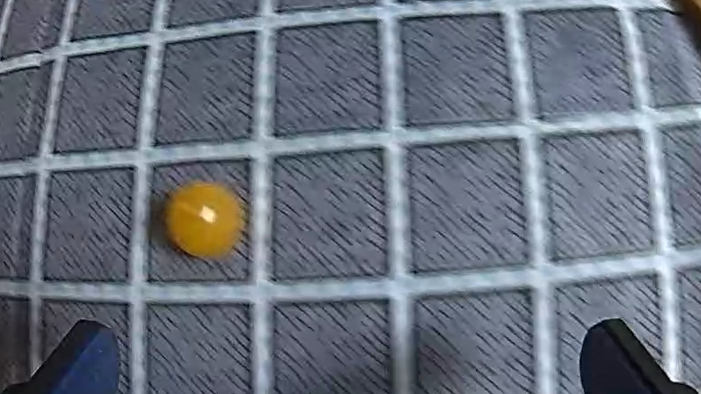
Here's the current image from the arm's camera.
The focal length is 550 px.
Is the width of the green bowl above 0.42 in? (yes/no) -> Not found
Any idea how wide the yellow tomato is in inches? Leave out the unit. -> 0.9
